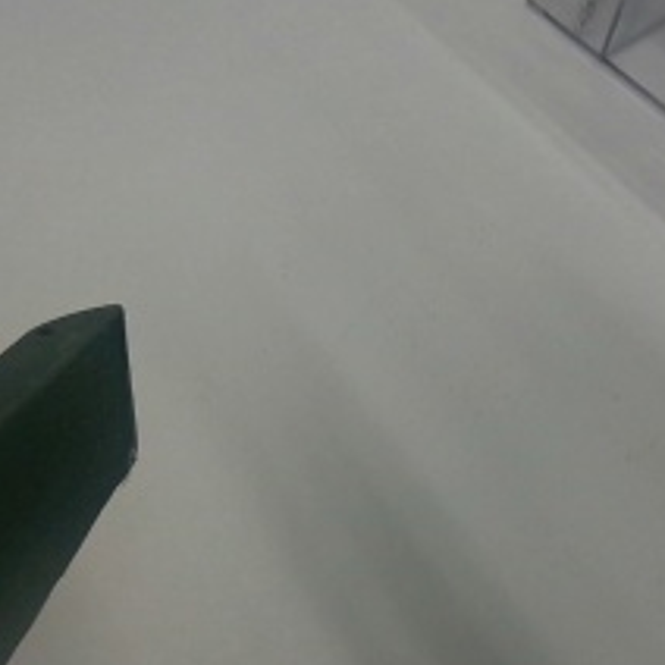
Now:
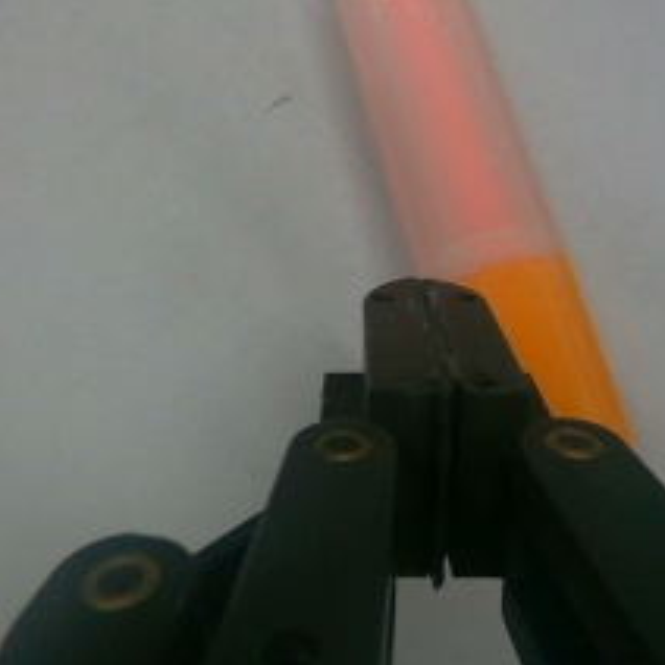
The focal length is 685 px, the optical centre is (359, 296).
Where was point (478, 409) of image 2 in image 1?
on the gripper
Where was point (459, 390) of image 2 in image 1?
on the gripper
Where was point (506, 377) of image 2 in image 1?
on the gripper
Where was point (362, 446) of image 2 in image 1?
on the gripper
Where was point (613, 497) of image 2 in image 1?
on the gripper
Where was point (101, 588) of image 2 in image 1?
on the gripper
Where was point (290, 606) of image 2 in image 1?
on the gripper
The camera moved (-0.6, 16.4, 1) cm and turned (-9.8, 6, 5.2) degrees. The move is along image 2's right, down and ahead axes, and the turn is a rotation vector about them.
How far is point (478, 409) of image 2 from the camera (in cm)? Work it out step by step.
Match in image 1: it moves with the camera, so can't triangulate
Depth by eye ≈ 7.5 cm
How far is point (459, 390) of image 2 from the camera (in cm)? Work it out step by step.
Match in image 1: it moves with the camera, so can't triangulate
Depth by eye ≈ 7.6 cm
